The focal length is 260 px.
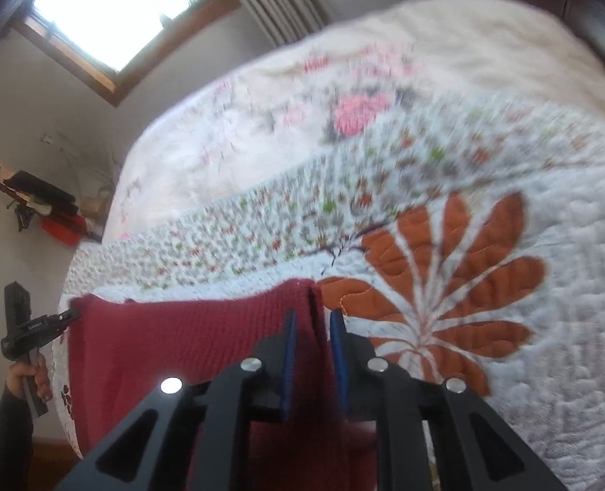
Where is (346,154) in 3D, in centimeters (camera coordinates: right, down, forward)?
(4.0, -8.5, 22.8)

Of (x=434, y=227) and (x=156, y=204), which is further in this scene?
(x=156, y=204)

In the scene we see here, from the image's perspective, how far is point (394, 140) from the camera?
18.5 centimetres

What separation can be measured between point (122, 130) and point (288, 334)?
8.165 ft

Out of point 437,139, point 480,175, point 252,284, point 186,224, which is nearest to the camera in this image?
point 480,175

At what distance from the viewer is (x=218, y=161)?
25.06 inches

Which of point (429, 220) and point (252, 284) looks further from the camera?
point (252, 284)

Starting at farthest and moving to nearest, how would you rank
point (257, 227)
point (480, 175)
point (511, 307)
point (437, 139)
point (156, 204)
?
point (156, 204) → point (257, 227) → point (437, 139) → point (480, 175) → point (511, 307)

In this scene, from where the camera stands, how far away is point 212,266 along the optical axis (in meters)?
0.297

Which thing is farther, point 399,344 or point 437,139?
point 437,139

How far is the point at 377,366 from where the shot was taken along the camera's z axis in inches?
2.95

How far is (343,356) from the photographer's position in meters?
0.084

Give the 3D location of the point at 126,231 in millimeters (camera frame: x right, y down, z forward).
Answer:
(-680, -60, 834)

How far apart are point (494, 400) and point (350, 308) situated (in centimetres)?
11.9

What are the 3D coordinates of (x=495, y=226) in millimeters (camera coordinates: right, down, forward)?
(116, -13, 125)

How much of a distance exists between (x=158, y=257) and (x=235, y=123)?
50.6 cm

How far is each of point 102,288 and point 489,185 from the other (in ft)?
1.696

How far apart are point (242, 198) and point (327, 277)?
237 mm

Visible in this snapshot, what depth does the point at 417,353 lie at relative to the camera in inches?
4.89

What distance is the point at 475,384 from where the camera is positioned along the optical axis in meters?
0.117

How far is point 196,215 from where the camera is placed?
387mm

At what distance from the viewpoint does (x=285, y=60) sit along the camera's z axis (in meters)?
0.684
